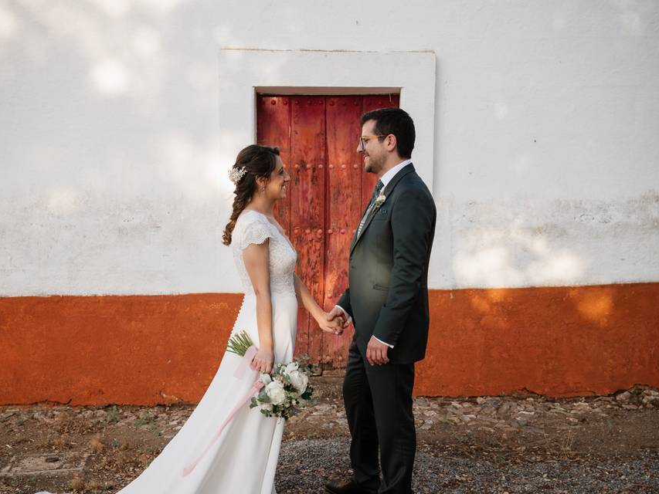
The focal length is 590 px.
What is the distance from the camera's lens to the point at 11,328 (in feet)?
15.7

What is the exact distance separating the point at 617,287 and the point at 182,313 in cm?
366

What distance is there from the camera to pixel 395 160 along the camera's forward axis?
10.4 feet

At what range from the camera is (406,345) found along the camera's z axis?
9.83 feet

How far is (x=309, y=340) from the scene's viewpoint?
5.25m

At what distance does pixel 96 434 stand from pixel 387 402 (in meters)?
2.64

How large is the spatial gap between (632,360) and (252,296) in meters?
3.63

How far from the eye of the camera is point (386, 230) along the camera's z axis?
9.91 feet

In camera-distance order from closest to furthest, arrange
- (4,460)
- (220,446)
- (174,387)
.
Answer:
(220,446) < (4,460) < (174,387)

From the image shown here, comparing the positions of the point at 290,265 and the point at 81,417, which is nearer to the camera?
the point at 290,265

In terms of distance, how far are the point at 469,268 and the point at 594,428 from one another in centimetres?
155

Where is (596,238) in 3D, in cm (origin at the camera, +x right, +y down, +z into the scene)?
(227, -8, 505)

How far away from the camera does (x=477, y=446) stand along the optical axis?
14.1 ft

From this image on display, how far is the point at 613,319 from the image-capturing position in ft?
16.5

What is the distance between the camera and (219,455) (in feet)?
9.67

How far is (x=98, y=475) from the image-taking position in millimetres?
3874

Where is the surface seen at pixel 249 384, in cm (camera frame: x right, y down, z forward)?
(-41, 71, 303)

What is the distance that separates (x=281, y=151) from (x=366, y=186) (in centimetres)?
79

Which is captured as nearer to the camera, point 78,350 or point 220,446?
point 220,446

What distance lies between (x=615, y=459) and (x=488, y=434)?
861 millimetres

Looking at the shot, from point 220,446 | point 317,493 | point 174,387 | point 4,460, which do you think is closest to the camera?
point 220,446

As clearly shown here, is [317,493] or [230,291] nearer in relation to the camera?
[317,493]

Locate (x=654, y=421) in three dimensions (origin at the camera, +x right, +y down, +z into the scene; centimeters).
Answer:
(258, 139, 473)
